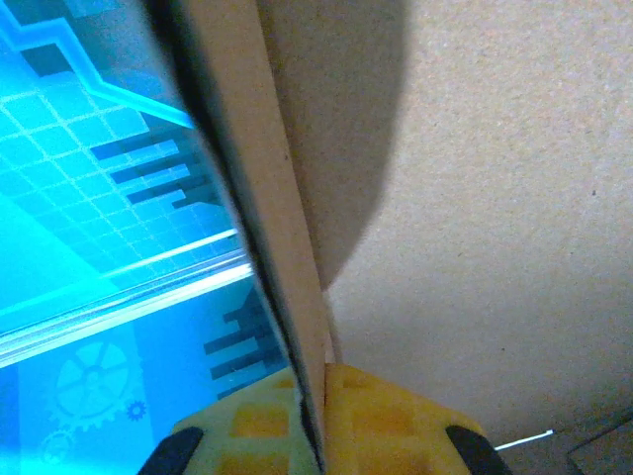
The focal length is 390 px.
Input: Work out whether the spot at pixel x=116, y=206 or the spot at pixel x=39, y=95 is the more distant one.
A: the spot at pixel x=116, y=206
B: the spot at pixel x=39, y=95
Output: A
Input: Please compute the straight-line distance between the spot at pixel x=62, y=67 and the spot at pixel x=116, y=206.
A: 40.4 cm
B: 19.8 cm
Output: B
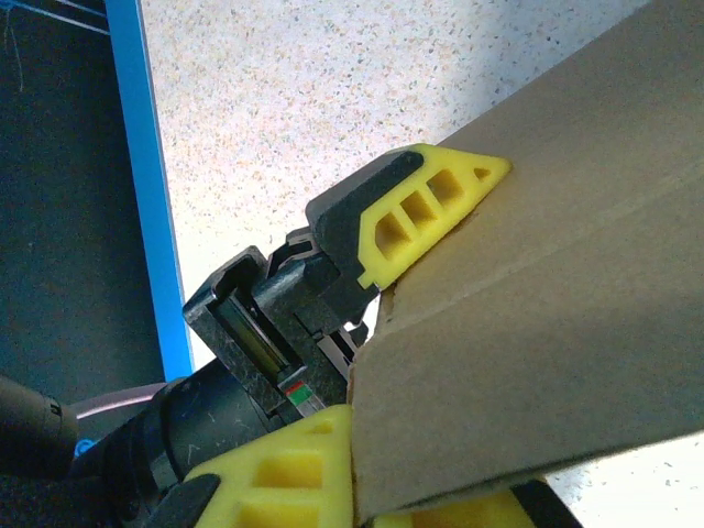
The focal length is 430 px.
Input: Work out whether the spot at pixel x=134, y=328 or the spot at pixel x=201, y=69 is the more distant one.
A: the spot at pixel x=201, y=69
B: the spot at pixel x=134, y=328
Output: B
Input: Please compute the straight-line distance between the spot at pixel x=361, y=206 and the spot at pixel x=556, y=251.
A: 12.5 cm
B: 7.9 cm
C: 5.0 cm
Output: C
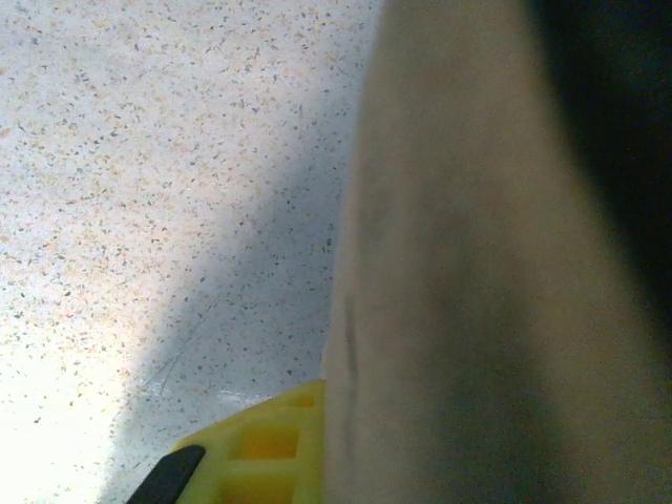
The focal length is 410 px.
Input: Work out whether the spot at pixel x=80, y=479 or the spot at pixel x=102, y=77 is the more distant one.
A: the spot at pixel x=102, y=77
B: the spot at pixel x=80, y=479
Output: B
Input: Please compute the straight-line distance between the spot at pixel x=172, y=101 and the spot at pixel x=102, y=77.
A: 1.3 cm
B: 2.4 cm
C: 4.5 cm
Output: C
